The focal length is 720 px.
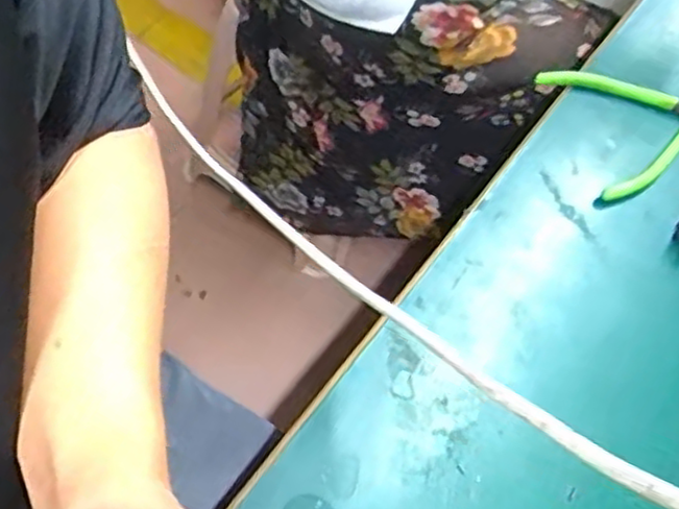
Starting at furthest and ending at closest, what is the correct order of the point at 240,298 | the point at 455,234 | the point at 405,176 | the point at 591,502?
the point at 240,298, the point at 405,176, the point at 455,234, the point at 591,502

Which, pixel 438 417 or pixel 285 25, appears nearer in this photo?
pixel 438 417

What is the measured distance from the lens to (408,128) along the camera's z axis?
35.39 inches

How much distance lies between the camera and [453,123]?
862 mm

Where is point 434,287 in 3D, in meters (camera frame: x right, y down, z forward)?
(0.058, 0.020, 0.443)

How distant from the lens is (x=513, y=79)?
0.779 m

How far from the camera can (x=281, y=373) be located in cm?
113.2

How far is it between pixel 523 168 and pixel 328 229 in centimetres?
64.8

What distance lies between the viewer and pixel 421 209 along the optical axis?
3.361 ft

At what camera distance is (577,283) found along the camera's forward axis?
1.507 ft

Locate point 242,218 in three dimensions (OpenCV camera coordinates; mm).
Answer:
(-159, -59, 1169)

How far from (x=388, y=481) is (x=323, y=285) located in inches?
30.32

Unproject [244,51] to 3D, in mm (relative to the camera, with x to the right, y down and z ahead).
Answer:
(-129, -275, 966)

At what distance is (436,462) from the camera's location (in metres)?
0.388

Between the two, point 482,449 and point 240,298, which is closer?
point 482,449

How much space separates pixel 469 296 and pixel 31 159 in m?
0.277

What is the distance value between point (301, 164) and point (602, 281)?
63.2cm

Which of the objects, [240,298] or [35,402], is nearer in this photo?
[35,402]

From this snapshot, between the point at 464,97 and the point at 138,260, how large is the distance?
0.574 m

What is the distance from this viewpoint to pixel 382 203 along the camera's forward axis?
104.3 centimetres

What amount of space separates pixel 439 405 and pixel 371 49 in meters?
0.520

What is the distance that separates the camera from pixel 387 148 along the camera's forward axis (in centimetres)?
94.6

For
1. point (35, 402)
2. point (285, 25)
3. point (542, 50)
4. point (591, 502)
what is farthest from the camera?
point (285, 25)
